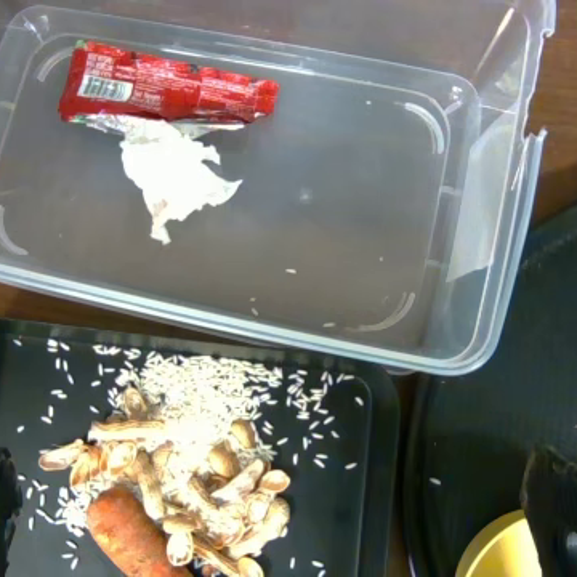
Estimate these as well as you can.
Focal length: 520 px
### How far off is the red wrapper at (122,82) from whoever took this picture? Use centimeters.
33.9 centimetres

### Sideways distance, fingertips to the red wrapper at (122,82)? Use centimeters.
Left 10.0 centimetres

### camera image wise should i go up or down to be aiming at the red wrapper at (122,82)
Up

